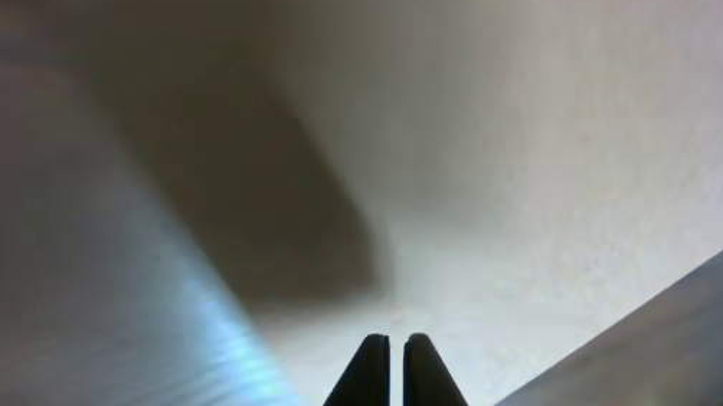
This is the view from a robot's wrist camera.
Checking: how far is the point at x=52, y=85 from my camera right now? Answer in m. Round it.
0.17 m

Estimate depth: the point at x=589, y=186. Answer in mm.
115 mm

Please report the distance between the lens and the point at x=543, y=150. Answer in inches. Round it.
4 in

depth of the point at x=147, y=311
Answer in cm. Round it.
20 cm

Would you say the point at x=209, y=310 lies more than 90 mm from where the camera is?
Yes

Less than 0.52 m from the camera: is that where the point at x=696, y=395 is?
Yes

